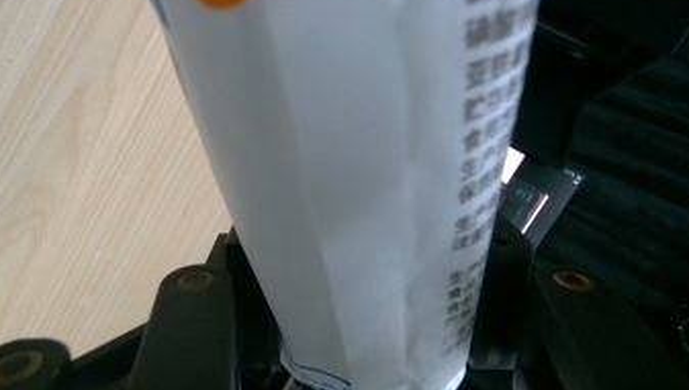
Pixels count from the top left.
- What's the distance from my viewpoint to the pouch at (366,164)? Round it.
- 5 cm, roughly.
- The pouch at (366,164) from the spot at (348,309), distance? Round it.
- About 3 cm apart.
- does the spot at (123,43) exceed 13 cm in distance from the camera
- Yep.
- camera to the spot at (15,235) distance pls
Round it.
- Somewhere near 23 cm.
